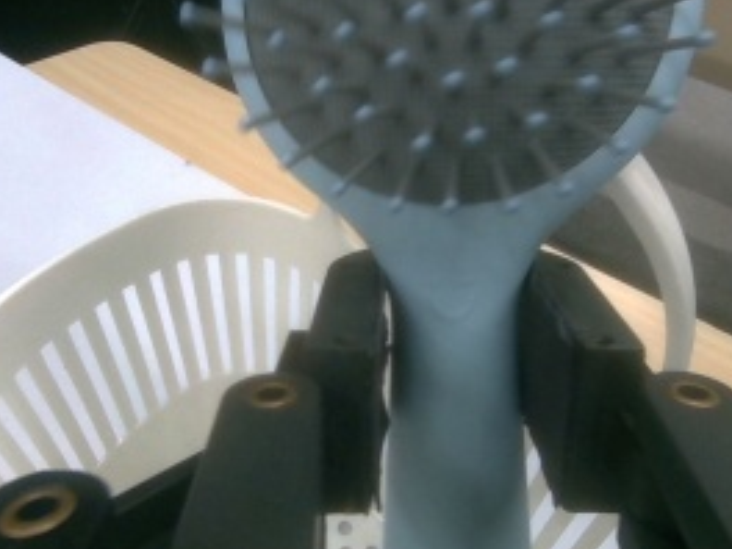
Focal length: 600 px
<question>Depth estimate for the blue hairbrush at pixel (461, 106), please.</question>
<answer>about 0.080 m</answer>
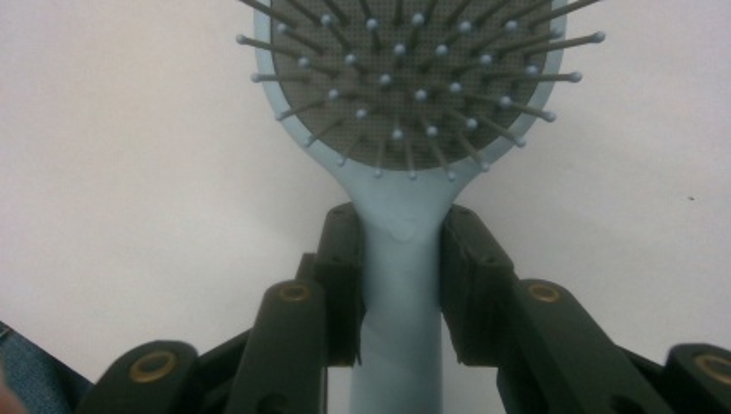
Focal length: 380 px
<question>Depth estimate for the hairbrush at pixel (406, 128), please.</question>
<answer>about 0.082 m</answer>
